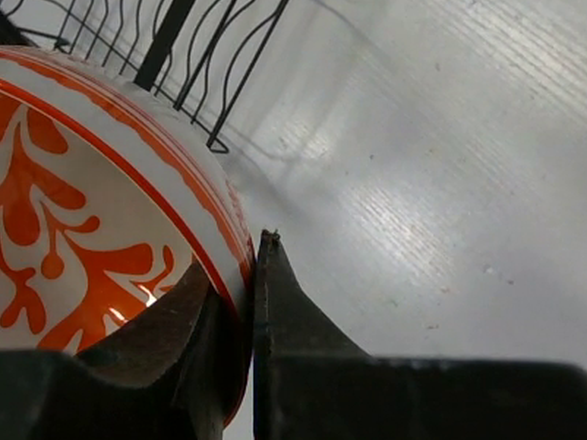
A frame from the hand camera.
[INFO] the spot at pixel 334,338 range from camera (inches): 3.3
[INFO] relative depth the spot at pixel 273,157 wrt the spot at pixel 147,190 (inches): 14.1
[INFO] the spot at pixel 365,180 z-depth (inches): 16.4
